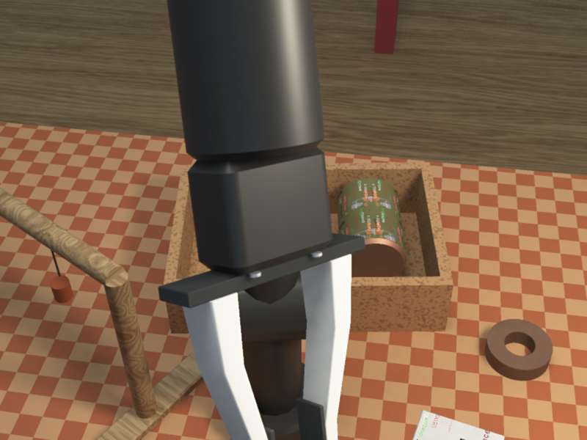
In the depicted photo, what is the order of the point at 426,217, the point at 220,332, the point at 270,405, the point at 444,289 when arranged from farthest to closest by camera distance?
the point at 426,217 → the point at 444,289 → the point at 270,405 → the point at 220,332

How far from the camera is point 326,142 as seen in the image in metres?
2.363

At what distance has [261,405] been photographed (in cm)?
77.4

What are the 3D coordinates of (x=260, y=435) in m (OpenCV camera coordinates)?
(-0.014, 0.088, 0.335)

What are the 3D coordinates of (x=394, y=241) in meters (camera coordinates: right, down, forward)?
(0.111, 0.024, 0.903)

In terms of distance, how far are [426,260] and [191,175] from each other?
66.0 centimetres

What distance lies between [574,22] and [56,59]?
175.9 centimetres

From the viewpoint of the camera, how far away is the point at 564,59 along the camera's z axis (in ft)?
8.744

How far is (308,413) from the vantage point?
1.197ft

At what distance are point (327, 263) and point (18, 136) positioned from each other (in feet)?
3.014

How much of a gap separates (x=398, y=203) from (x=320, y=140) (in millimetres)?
658

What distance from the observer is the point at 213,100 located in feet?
0.998

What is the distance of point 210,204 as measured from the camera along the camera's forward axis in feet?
1.041

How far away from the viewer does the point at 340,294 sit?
358mm

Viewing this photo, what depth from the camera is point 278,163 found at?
32.2cm

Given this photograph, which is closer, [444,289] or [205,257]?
[205,257]

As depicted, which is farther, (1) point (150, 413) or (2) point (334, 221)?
(2) point (334, 221)
